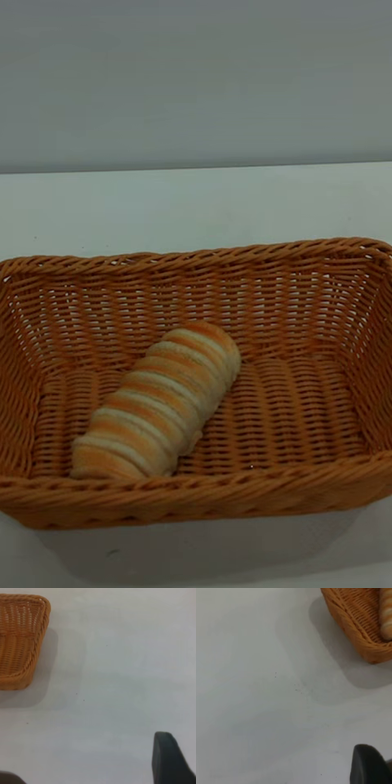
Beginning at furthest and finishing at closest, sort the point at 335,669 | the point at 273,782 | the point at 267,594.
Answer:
the point at 267,594 → the point at 335,669 → the point at 273,782

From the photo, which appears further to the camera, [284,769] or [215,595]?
[215,595]

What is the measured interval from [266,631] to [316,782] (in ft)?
0.890

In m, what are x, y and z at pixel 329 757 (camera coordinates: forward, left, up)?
(0.428, -0.049, -0.099)

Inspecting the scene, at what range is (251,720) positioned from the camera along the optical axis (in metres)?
0.462

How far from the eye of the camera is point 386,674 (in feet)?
1.592

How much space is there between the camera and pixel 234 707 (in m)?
0.475

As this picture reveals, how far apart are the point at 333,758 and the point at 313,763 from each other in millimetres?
27

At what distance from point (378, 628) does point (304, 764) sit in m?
0.250

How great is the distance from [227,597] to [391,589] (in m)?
0.294

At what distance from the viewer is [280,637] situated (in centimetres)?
53.3

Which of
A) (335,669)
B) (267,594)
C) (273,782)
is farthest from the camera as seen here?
(267,594)

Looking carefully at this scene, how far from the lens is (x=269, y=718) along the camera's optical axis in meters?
0.462

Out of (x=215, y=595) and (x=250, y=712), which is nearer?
(x=250, y=712)

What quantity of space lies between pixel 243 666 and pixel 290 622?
0.390 ft

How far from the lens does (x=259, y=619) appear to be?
0.557 metres

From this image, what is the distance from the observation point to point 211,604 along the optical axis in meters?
0.586

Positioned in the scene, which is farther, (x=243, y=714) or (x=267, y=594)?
(x=267, y=594)

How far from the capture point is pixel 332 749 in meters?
0.434

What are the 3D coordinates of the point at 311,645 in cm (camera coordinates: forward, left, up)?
(52.0, -3.0, 6.8)

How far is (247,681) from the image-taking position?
0.496 m

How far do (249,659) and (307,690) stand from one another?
0.375 ft

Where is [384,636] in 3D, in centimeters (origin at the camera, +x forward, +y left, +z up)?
(49.1, -13.8, 7.5)
